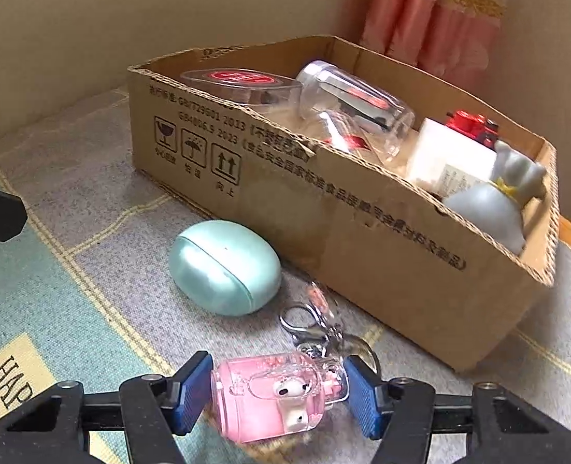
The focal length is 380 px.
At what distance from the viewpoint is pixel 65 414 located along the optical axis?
0.067 meters

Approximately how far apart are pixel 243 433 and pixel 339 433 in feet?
0.187

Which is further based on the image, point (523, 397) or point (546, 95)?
point (546, 95)

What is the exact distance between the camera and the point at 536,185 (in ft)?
0.626

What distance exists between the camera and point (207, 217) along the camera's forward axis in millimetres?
234

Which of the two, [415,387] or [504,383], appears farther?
[504,383]

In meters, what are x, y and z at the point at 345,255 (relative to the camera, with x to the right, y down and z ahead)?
(0.029, 0.011, 0.185)

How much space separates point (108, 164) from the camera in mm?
256

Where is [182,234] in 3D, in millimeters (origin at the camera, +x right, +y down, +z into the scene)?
(-54, 1, 197)

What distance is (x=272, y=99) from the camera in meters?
0.236

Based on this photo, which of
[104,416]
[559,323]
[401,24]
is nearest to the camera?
[104,416]

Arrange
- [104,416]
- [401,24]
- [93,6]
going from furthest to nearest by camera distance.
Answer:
1. [401,24]
2. [93,6]
3. [104,416]

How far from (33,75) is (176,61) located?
169mm

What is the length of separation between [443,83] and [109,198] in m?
0.312

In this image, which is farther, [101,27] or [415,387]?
[101,27]

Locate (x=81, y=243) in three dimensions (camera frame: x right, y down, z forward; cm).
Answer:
(-11.9, 0.4, 20.4)

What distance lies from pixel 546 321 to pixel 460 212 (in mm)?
111

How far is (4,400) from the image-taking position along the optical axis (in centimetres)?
12.7

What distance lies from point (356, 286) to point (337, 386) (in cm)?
7.3

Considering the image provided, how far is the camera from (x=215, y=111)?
187 millimetres

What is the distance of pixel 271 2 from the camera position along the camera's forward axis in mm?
489

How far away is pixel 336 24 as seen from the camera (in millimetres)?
643

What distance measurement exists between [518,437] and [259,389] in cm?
8.3
